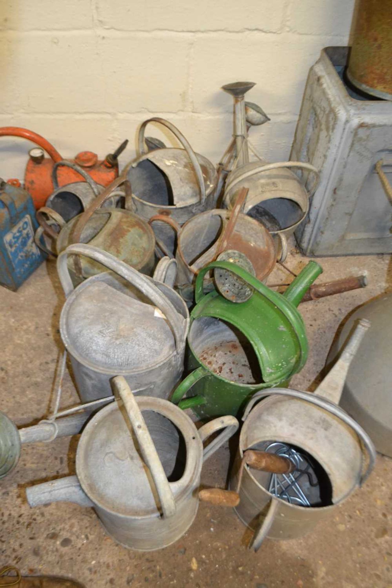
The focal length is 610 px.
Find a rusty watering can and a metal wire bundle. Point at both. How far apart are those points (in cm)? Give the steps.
Rusty watering can: at (309, 438), depth: about 106.8 cm
Metal wire bundle: at (292, 479), depth: about 116.1 cm
Difference across the image: about 10.2 cm
Depth difference = 116.1 - 106.8 = 9.3 cm
Straight-line distance = sqrt(difference across the image^2 + depth difference^2) = sqrt(10.2^2 + 9.3^2) = 13.8 cm
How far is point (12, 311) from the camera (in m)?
1.47
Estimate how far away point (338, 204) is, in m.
1.49
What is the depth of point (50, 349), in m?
1.40
